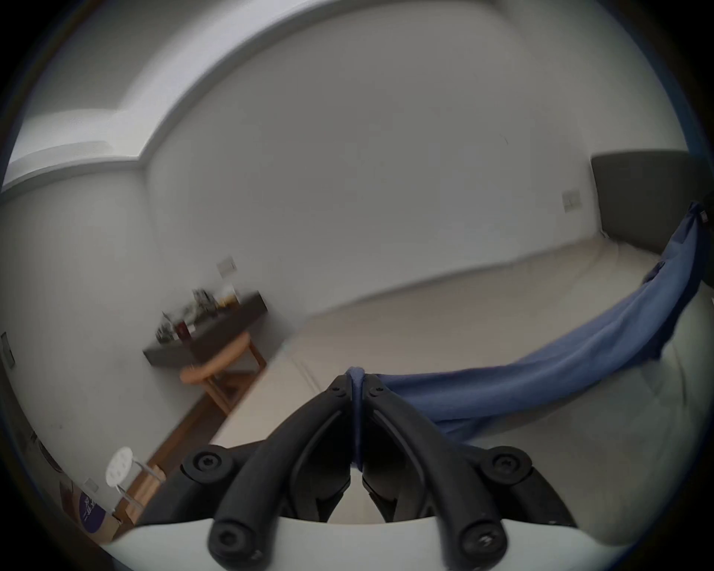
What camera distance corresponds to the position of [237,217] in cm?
111.6

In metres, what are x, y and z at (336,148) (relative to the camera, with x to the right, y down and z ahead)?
(-0.103, -0.683, 0.897)

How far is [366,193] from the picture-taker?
959 millimetres

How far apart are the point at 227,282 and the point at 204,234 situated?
15.26 inches

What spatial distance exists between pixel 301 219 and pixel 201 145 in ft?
3.26

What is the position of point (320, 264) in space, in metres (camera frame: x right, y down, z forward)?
(-0.202, -0.120, 1.135)

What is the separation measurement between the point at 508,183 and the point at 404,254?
0.68 meters

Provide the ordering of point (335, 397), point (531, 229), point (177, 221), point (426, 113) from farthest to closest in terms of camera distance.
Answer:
1. point (177, 221)
2. point (531, 229)
3. point (426, 113)
4. point (335, 397)

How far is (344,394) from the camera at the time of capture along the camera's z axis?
90mm

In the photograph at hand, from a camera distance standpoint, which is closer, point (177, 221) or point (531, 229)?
point (531, 229)

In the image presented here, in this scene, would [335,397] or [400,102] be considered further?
[400,102]

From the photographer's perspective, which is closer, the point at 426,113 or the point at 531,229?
the point at 426,113

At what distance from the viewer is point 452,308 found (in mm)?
737

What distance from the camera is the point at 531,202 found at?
798 mm

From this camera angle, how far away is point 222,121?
2.941ft

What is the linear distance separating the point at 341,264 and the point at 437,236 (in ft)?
1.67

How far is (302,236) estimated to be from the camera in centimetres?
109.4

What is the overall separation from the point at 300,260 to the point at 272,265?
0.19m

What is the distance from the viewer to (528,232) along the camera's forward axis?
2.819ft

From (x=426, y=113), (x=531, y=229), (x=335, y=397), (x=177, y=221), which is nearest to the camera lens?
(x=335, y=397)

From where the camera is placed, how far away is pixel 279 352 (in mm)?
915

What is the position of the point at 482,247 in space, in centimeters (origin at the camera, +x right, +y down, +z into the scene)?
(63.5, -19.9, 94.6)

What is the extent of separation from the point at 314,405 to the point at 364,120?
1136 mm
